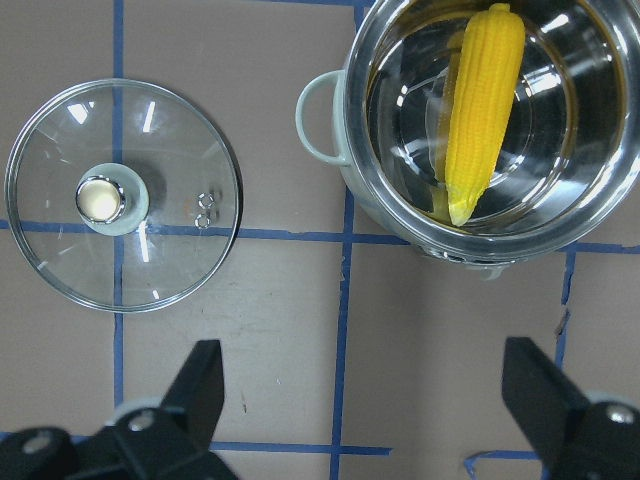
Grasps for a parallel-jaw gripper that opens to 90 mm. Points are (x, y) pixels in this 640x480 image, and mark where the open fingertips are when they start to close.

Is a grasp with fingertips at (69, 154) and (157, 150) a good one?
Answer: No

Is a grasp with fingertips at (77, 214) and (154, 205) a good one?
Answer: Yes

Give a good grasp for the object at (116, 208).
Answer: [[74, 202], [160, 197]]

